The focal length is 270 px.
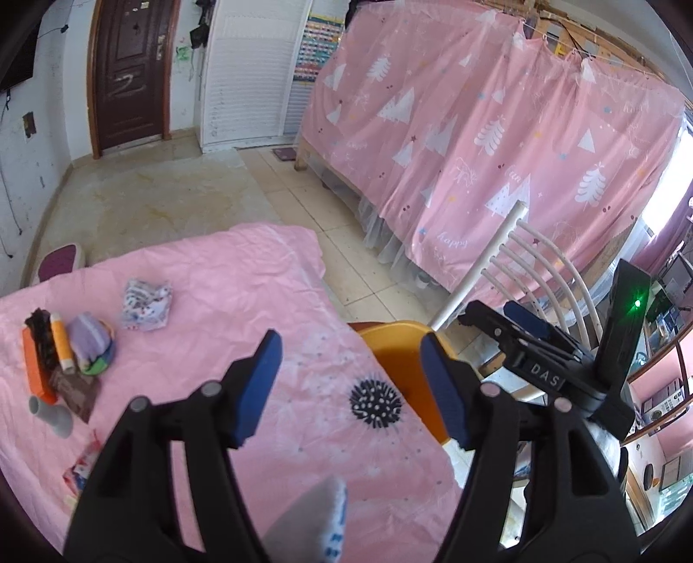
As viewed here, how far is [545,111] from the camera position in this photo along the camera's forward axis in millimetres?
713

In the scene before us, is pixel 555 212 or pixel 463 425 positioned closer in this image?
pixel 463 425

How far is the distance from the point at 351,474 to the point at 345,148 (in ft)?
5.386

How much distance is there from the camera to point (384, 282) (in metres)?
1.430

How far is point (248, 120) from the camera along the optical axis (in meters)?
1.963

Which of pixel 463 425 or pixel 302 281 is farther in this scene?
pixel 302 281

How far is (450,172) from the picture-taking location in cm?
108.8

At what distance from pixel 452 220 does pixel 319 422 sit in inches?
44.82

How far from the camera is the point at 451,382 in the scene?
0.082 metres

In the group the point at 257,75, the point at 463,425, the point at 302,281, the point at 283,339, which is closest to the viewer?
the point at 463,425

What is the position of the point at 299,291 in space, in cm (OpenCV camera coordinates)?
(-5.4, 1.9, 27.8)

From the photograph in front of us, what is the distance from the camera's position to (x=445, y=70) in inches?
38.00

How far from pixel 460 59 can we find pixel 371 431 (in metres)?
1.448

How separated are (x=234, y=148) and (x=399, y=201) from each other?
169.0cm

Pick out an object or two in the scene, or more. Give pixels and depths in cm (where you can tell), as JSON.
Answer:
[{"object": "small orange bottle", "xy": [61, 344]}, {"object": "red wrapper", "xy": [80, 468]}, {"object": "basin", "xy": [399, 347], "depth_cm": 47.2}, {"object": "brown wrapper", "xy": [76, 390]}, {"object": "orange box", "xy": [37, 368]}, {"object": "grey tube", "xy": [52, 416]}]

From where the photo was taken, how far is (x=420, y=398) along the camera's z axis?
19.09 inches

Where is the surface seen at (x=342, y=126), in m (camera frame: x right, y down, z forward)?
(-0.048, -0.915, 1.486)

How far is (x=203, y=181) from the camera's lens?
5.406ft
